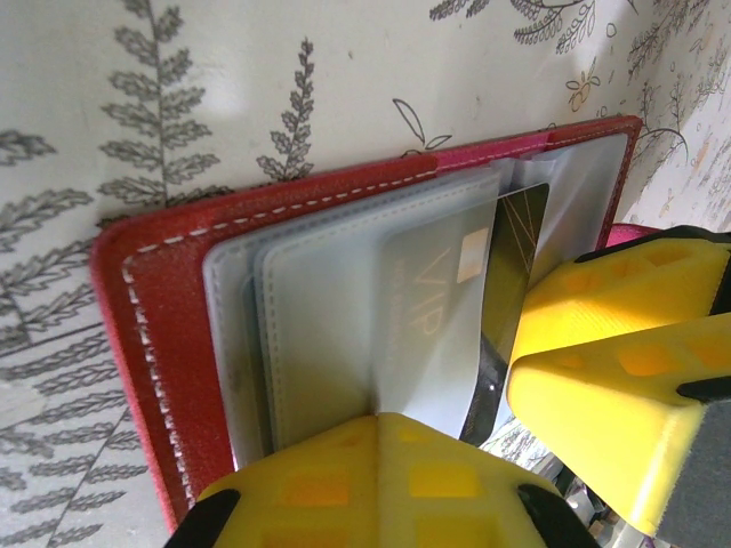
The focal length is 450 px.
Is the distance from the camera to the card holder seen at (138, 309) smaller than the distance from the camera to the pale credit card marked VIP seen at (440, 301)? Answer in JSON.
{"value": true}

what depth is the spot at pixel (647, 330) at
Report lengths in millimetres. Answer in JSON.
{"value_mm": 100}

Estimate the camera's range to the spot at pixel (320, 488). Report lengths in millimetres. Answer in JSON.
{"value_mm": 66}

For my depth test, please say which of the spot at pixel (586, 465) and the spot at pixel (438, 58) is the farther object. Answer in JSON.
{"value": "spot at pixel (586, 465)"}

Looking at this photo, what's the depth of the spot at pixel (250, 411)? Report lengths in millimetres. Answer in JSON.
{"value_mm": 72}

